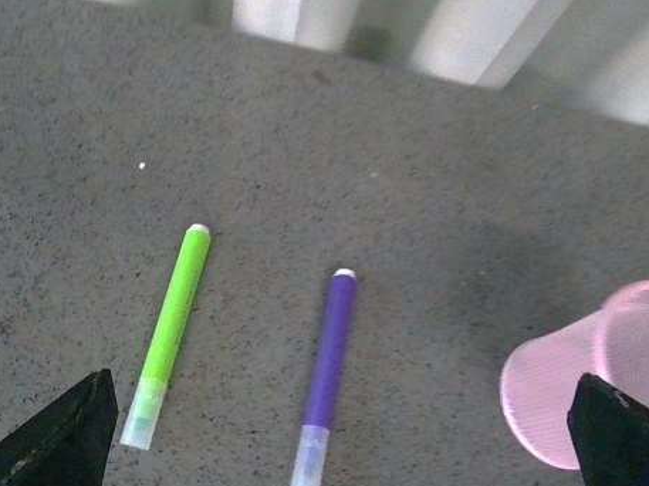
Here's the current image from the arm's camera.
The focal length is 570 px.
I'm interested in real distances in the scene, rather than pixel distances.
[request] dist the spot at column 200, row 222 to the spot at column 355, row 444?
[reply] 163 millimetres
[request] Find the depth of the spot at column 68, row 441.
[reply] 77 millimetres
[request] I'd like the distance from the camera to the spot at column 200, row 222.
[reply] 354 millimetres
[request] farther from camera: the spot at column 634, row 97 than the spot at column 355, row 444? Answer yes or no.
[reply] yes
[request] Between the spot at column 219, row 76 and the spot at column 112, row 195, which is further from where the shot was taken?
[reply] the spot at column 219, row 76
